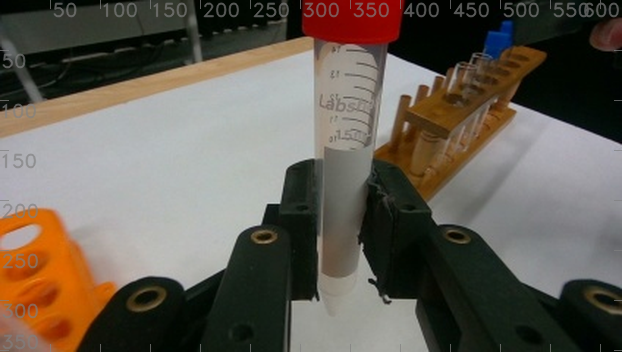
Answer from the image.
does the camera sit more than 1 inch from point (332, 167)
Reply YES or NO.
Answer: YES
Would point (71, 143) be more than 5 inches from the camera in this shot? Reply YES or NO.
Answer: YES
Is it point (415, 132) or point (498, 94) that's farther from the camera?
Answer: Checking point (415, 132) against point (498, 94), the farther from the camera turns out to be point (415, 132).
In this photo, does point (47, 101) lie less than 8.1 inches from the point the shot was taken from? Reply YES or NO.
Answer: NO
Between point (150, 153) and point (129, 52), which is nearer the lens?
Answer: Of the two, point (129, 52) and point (150, 153), the one nearest the camera is point (150, 153).
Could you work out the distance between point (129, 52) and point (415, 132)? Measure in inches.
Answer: The vector from point (129, 52) to point (415, 132) has a length of 84.0 inches.
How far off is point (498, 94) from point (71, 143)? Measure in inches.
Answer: The Euclidean distance from point (71, 143) to point (498, 94) measures 15.4 inches.
